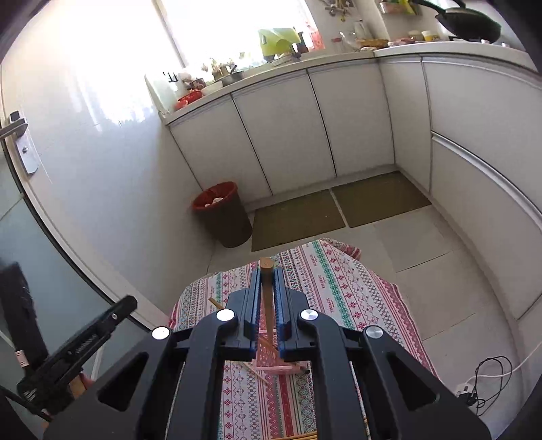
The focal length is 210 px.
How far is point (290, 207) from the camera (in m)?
1.257
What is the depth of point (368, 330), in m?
0.062
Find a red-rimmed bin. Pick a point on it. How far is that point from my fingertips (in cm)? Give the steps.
Where the fingertips would meet: at (269, 280), depth ≈ 12.9 cm
Red-rimmed bin: at (224, 219), depth ≈ 104.1 cm
Forward = object depth - fingertip depth = 104.1 - 12.9 = 91.2 cm
Right of the fingertips ≈ -21.8 cm
Down from the fingertips ≈ -5.8 cm
Straight-line distance = sqrt(forward^2 + right^2 + down^2) = sqrt(91.2^2 + (-21.8)^2 + (-5.8)^2) = 93.9 cm
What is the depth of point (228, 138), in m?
1.046
